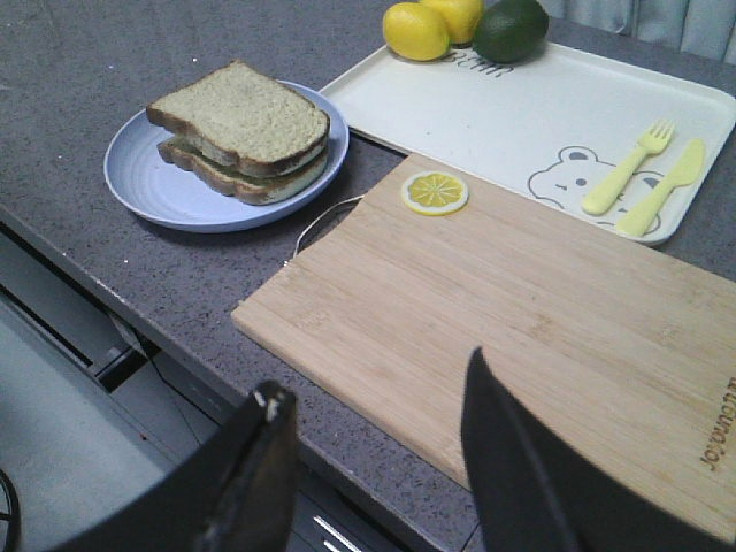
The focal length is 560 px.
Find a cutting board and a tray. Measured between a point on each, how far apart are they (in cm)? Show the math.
Cutting board: pixel (518, 312), depth: about 40.3 cm
Tray: pixel (495, 109), depth: about 60.1 cm
Difference across the image: about 19.9 cm
Depth difference = 60.1 - 40.3 = 19.8 cm
Total distance = sqrt(difference across the image^2 + depth difference^2) = sqrt(19.9^2 + 19.8^2) = 28.1 cm
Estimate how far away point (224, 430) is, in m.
0.091
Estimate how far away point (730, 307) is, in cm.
39.8
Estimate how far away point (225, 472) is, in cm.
7.9
